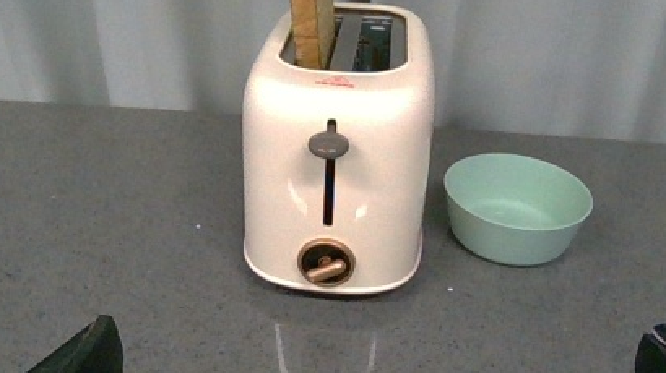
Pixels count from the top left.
To grasp the mint-green bowl at <517, 206>, the gripper must open about 11 centimetres.
Width-wise, the cream two-slot toaster at <337, 133> comes in at 12 centimetres.
The depth of the mint-green bowl at <517, 206> is 59 centimetres.
